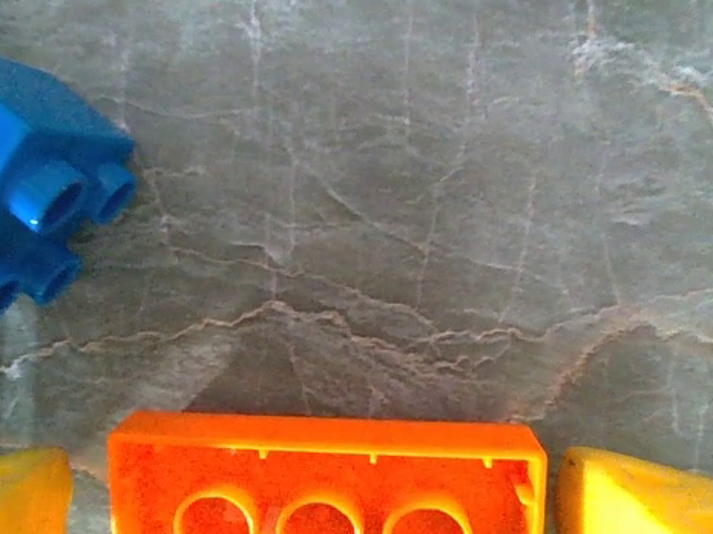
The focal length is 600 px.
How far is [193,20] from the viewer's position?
0.302 feet

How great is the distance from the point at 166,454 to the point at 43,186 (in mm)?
49

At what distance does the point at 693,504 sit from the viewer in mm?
76

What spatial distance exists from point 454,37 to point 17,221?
6.8 centimetres

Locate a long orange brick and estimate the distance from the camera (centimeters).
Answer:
(325, 517), 9.7 centimeters

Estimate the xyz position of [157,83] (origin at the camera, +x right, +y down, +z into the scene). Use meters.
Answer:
(-0.032, -0.030, 0.094)

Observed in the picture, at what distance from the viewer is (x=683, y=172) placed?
92 millimetres

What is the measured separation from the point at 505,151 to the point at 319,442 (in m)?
0.05

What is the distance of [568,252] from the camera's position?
9.5 centimetres

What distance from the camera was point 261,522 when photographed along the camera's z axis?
0.10 meters

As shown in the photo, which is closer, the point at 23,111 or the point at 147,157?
the point at 23,111

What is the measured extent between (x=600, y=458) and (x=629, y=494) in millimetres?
10

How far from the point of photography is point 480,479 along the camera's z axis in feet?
0.32

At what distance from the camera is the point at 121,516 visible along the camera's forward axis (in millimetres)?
93

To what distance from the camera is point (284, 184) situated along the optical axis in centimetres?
9.5

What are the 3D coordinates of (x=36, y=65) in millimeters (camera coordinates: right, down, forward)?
(-53, -33, 94)
